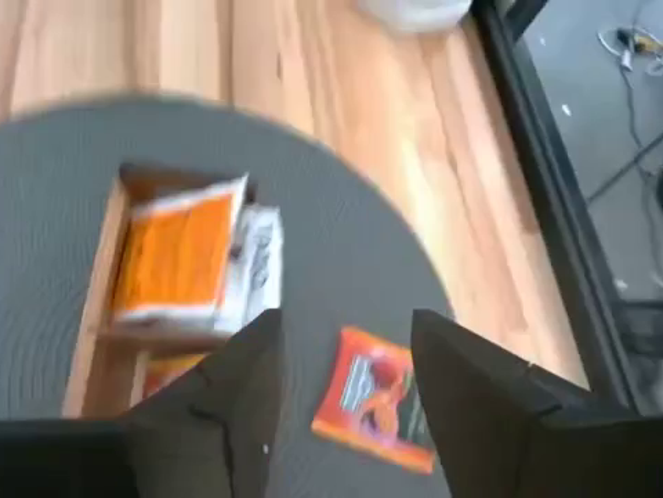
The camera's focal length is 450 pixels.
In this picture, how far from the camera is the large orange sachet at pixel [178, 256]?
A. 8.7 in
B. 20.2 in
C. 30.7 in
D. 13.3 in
A
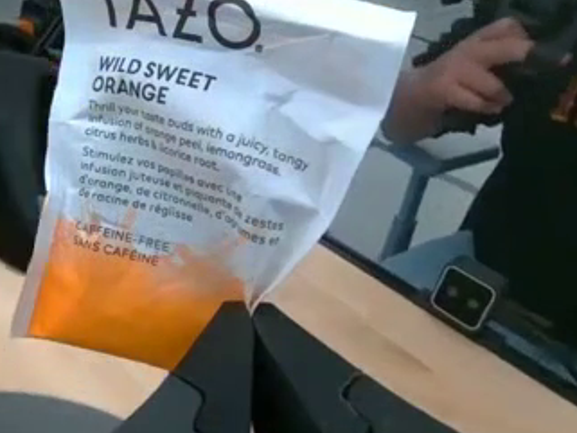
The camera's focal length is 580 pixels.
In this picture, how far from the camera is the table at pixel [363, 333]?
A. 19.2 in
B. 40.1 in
A
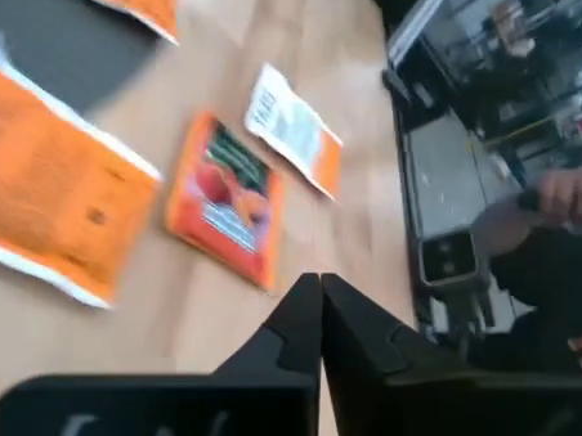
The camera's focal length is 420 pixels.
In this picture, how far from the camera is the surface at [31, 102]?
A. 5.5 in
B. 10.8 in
A
